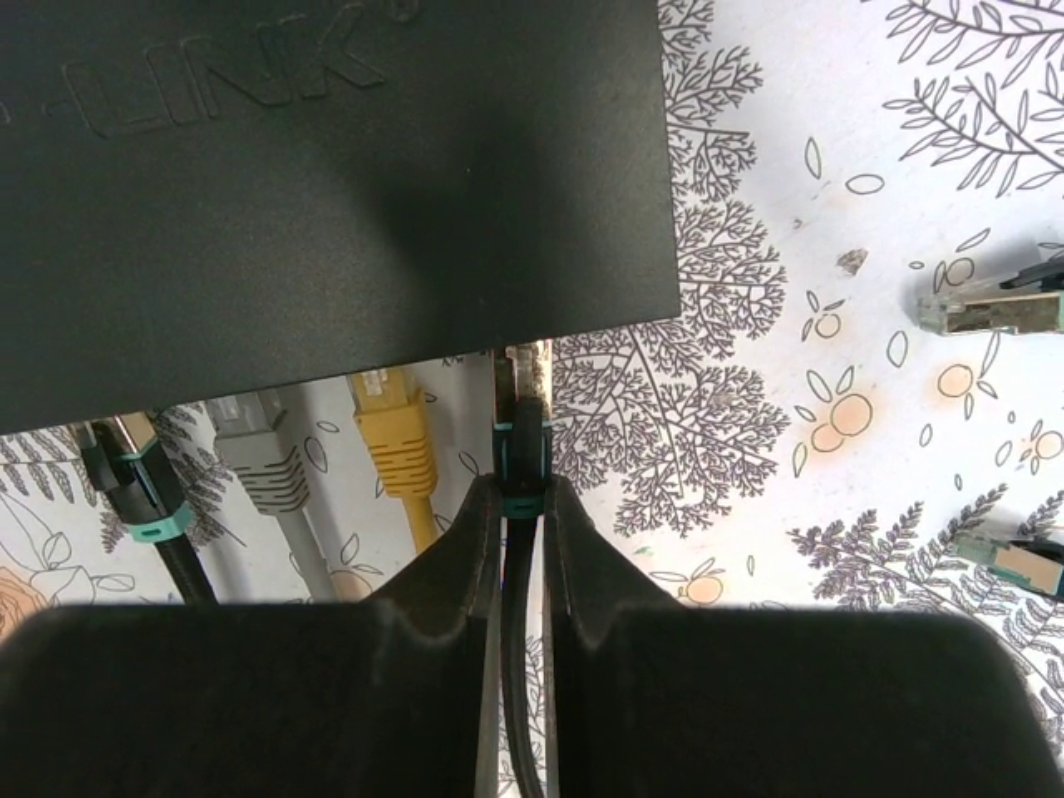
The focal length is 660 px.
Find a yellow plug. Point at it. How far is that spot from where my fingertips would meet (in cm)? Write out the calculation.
Where the fingertips would meet: at (526, 490), depth ≈ 14.9 cm
Yellow plug: at (389, 403), depth ≈ 12.9 cm
Ahead = object depth − fingertip depth = 12.9 − 14.9 = -2.0 cm
Right of the fingertips ≈ -2.7 cm
Down from the fingertips ≈ -2.0 cm
Total distance = √(ahead² + right² + down²) = √((-2.0)² + (-2.7)² + (-2.0)²) = 3.9 cm
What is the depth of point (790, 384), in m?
0.15
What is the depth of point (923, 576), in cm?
17.6
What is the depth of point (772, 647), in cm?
3.3
